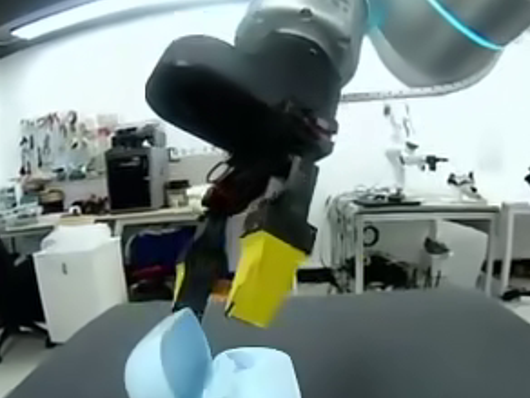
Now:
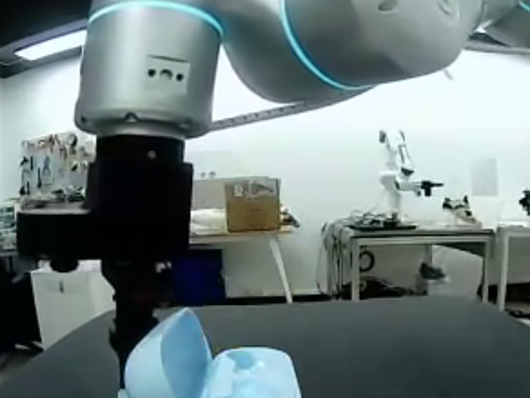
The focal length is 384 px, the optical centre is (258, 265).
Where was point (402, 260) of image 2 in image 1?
[406, 235]
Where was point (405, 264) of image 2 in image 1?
[410, 239]
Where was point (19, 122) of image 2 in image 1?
[17, 101]
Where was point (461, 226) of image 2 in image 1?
[467, 202]
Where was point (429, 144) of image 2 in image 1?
[434, 120]
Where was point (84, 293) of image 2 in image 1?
[88, 274]
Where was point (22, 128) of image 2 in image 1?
[21, 107]
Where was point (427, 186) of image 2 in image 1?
[432, 161]
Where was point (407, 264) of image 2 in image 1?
[412, 239]
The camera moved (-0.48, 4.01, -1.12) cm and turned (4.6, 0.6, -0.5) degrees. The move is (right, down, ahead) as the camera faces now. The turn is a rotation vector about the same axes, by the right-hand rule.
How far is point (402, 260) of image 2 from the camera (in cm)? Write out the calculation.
In image 1: (406, 235)
Lens distortion: too large to triangulate
Depth ≈ 299.2 cm
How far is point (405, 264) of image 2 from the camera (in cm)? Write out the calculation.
In image 1: (410, 239)
Lens distortion: too large to triangulate
Depth ≈ 299.5 cm
